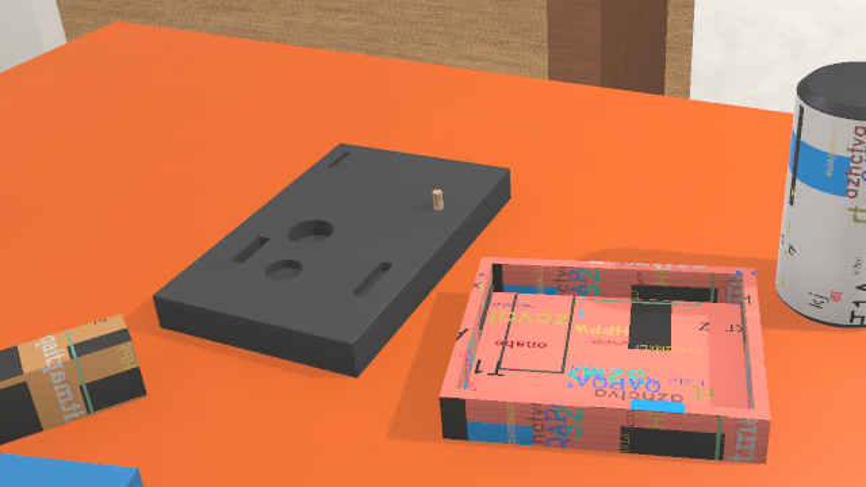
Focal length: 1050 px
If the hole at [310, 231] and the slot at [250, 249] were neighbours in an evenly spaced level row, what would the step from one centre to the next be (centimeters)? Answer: 3.7 cm
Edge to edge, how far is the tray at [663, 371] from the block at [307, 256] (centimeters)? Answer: 3.0 cm
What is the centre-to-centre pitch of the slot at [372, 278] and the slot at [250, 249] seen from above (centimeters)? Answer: 8.3 cm
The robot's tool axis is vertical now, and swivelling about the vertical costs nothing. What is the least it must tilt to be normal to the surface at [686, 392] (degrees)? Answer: 0°
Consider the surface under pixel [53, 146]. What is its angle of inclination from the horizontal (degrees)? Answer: 0°
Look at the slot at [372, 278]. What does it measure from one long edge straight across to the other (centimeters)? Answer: 0.8 cm
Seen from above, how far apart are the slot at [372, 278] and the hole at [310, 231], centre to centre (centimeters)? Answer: 6.9 cm
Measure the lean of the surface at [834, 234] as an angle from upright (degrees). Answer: 0°
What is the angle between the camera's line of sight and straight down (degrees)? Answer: 59°
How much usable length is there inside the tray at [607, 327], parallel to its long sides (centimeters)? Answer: 13.1 cm
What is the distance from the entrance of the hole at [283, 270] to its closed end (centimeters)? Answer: 0.5 cm
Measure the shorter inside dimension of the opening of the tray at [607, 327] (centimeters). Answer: 10.8 cm
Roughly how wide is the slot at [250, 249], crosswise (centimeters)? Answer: 0.9 cm
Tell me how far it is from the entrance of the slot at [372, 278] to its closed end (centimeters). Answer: 0.5 cm
